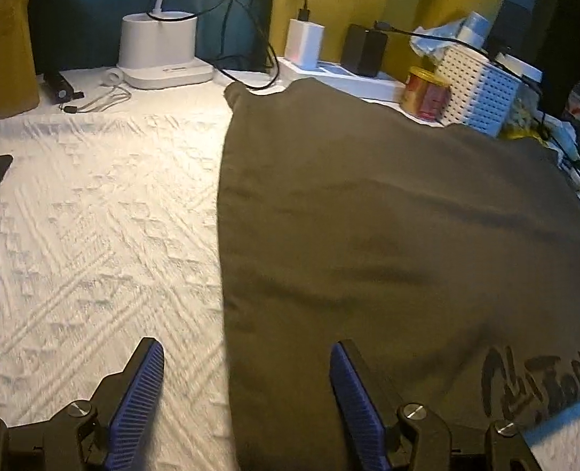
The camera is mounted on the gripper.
1. Say which is more distant from the camera: the spot at pixel column 349, row 414 or the spot at pixel column 172, row 314.
The spot at pixel column 172, row 314.
2. What is the true 3D distance from the spot at pixel column 282, row 390 to the spot at pixel column 405, row 455, in inches?
2.2 in.
3. The spot at pixel column 431, row 308 and the spot at pixel column 405, row 455: which one is nearer to the camera?
The spot at pixel column 405, row 455.
4. Estimate how far from the lens the spot at pixel column 282, row 390 is. (in inches)
4.3 in.
5. Range to the spot at pixel column 47, row 91, in inches?
10.0 in.
6. Looking at this photo, what's the depth of the spot at pixel column 184, row 397, in inches?
4.1 in.
